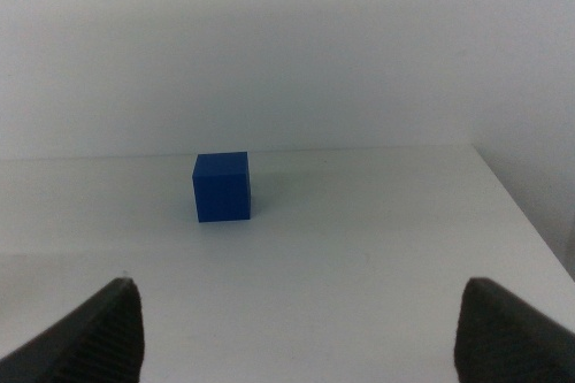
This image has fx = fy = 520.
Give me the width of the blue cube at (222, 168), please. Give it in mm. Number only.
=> 51
